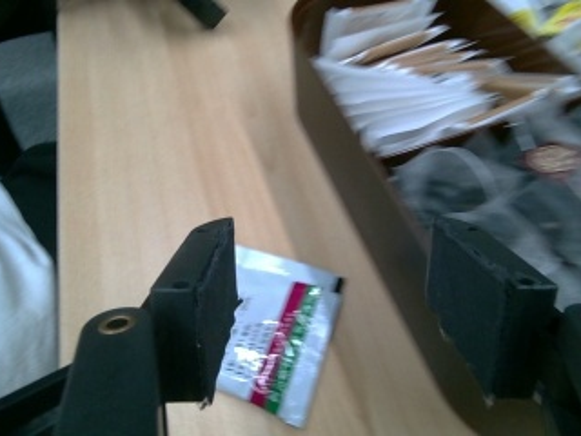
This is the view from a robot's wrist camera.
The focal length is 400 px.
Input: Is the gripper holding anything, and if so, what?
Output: Nothing yet
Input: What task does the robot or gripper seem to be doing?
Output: It seems to be reaching down to pick up a small packet from the table.
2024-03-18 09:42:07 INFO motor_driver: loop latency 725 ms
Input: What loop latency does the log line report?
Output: The log line reports a loop latency of 725 ms.
Input: Tell me the distance between the camera and the surface at (574, 242).
Output: about 140 mm
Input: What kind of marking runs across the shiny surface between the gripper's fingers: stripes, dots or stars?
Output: Stripes
Input: Please tell me the depth of the spot at pixel (358, 198) as seen from the camera.
Output: about 185 mm
